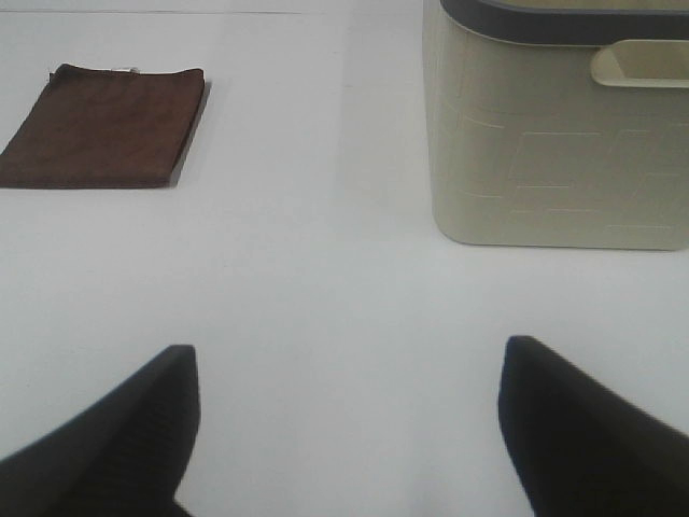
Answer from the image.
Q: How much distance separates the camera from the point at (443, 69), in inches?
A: 13.8 in.
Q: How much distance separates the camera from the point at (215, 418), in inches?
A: 14.1 in.
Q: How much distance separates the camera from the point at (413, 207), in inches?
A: 18.8 in.
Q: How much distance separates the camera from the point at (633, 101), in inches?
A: 12.5 in.
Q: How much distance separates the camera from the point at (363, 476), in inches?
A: 13.1 in.
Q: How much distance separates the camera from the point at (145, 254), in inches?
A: 17.6 in.
